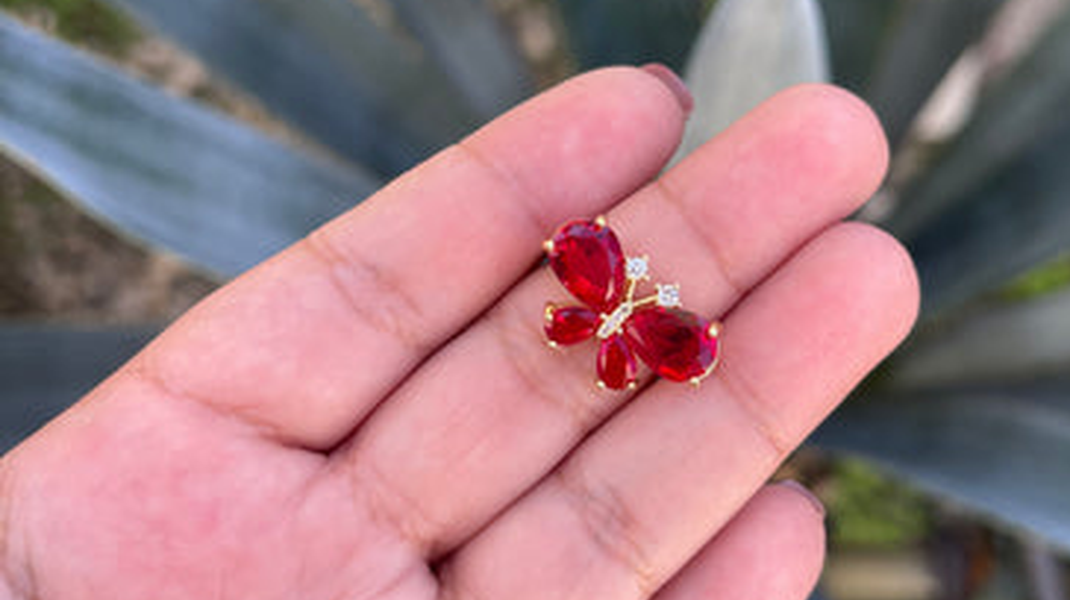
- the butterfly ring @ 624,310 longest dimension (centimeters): 2
